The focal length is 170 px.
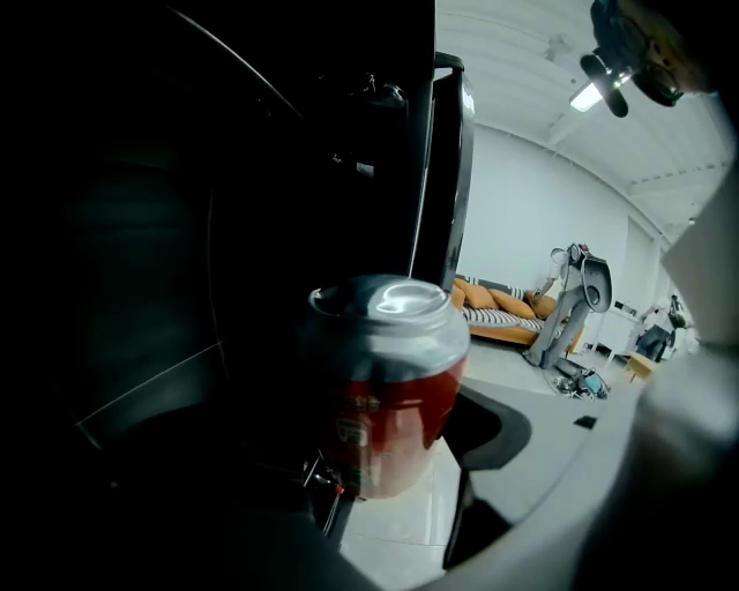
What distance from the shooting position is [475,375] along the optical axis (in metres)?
1.22

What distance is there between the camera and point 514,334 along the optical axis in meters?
1.50

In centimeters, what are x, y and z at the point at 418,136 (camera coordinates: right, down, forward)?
(5.0, -16.7, 14.2)

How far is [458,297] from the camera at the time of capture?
158.7cm

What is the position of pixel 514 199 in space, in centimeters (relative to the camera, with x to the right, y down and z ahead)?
(180.1, -121.0, 165.8)

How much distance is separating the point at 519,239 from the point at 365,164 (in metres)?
2.53

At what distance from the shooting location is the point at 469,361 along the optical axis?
136.0 cm

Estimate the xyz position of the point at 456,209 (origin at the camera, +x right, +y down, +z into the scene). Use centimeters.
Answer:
(9.3, -9.3, 16.7)

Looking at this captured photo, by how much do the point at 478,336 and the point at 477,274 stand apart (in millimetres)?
784

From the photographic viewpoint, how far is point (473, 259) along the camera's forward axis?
6.410 feet

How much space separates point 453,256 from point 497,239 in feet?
7.53

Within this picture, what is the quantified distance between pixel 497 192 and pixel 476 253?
2.755ft

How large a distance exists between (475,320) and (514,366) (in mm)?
629

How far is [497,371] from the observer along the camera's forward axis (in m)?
1.28

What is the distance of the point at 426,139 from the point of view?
5.63 inches

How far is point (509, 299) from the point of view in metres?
1.67

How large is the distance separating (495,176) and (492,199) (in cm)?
32.4

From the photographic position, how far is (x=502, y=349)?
1555 mm
